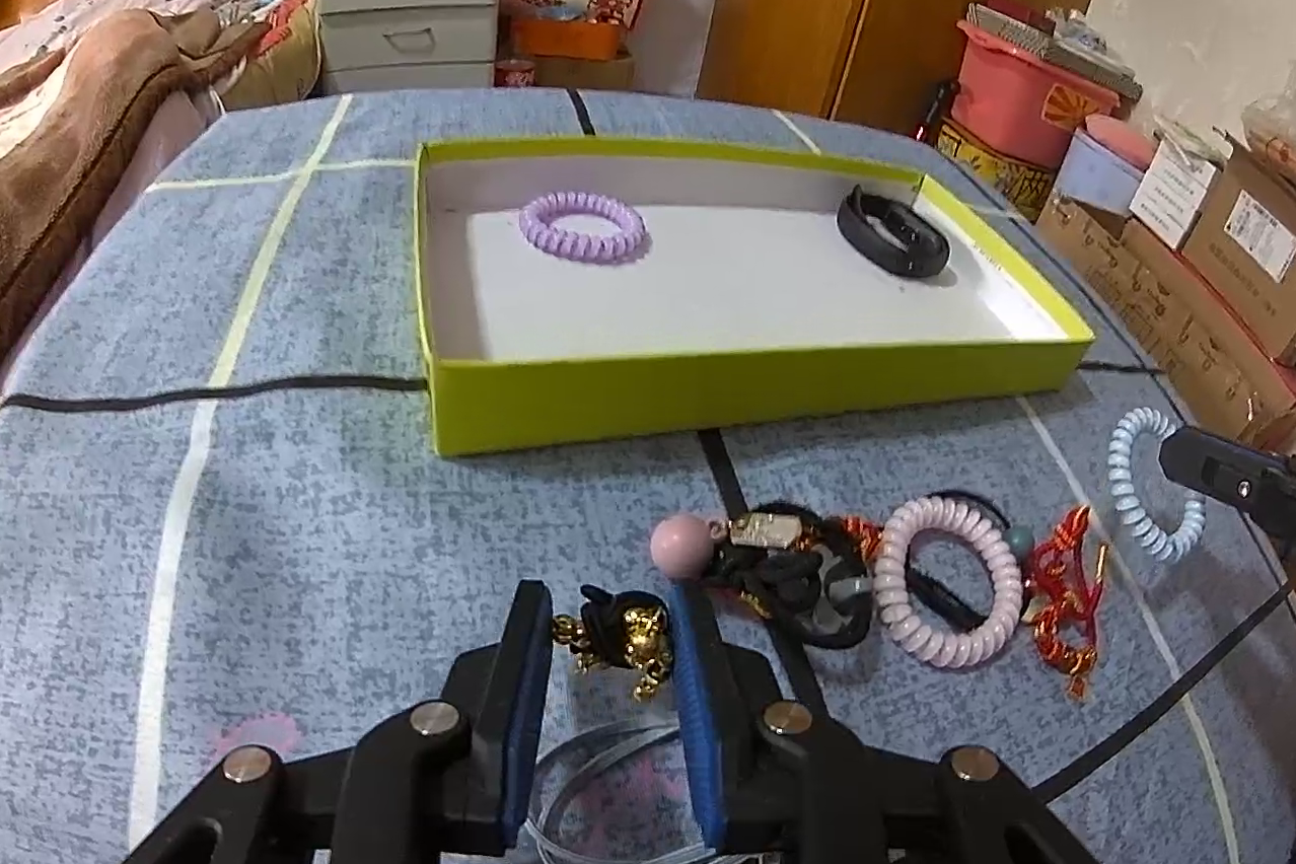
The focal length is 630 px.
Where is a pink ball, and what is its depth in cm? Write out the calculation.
Position in the image: (684, 547)
Edge pixels: (650, 542), (713, 551)
Span in pixels = sqrt((713 - 650)^2 + (551 - 542)^2) = 64 px
Actual span ≈ 1.5 cm
Depth = focal length * actual span / span in pixels = 630 * 1.5 / 64 = 14.8 cm
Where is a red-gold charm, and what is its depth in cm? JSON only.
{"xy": [1064, 602], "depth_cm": 15.4}
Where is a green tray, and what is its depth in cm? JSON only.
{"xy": [749, 389], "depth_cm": 17.7}
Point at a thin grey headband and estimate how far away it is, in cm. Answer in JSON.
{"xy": [618, 795], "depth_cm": 11.7}
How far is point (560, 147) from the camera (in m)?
0.257
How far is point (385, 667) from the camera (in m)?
0.129
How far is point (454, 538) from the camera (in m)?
0.153
